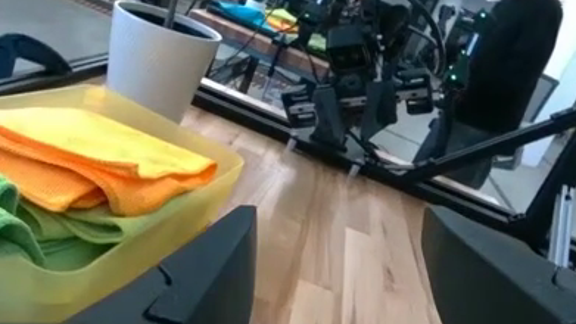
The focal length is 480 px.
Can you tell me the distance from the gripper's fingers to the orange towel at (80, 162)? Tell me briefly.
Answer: Approximately 23.2 cm.
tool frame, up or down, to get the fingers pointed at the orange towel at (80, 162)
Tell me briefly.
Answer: Go down.
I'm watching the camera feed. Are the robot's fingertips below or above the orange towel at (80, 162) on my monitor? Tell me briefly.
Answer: The robot's fingertips appear below the orange towel at (80, 162) in the picture.
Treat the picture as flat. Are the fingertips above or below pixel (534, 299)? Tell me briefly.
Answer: The fingertips appear above pixel (534, 299) in the picture.
